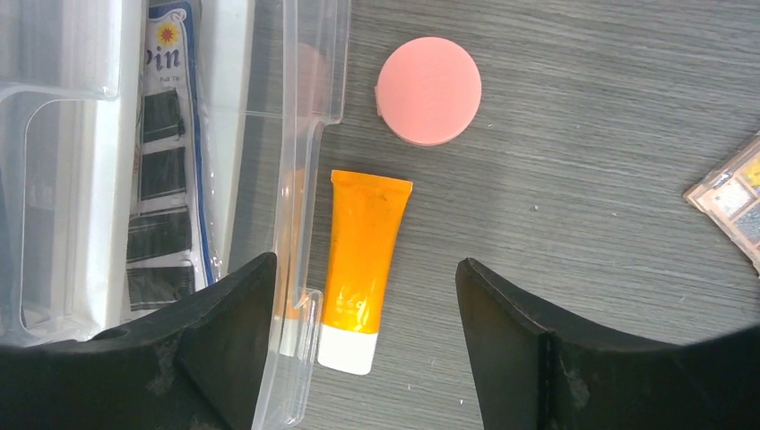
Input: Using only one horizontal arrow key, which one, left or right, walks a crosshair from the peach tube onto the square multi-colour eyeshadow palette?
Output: right
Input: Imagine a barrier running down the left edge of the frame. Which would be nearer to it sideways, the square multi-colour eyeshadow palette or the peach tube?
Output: the peach tube
